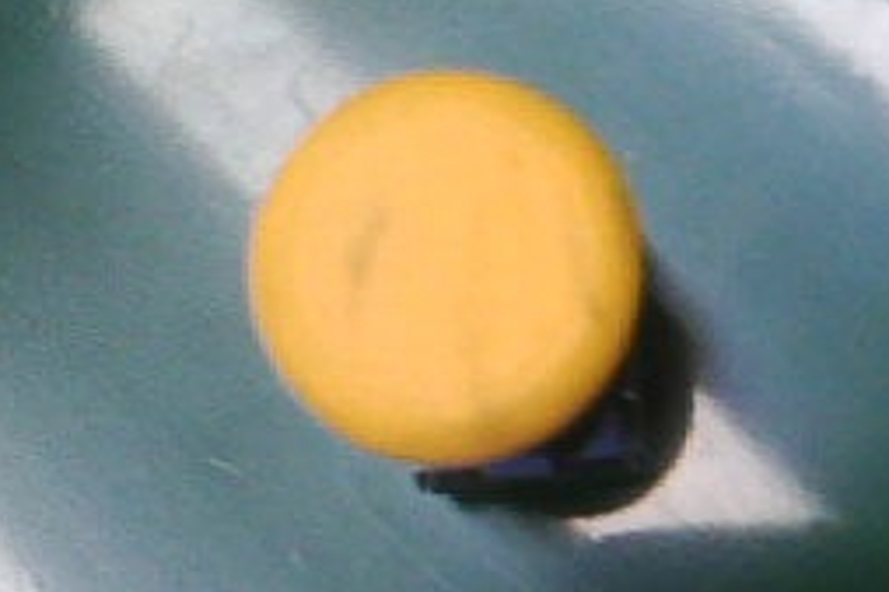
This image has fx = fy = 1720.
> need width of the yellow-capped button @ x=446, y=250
My estimate is 3.1 centimeters.
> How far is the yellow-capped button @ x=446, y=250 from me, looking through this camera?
12.7 centimeters, roughly.
